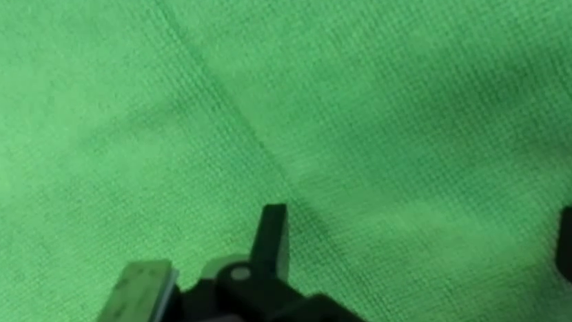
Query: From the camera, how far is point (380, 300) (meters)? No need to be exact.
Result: 0.16
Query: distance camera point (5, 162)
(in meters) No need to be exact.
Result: 0.18
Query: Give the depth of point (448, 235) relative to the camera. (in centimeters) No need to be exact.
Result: 15
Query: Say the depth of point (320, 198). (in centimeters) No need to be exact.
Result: 16
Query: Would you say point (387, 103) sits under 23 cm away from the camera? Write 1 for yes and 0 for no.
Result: 1
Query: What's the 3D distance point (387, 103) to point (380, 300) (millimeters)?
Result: 65
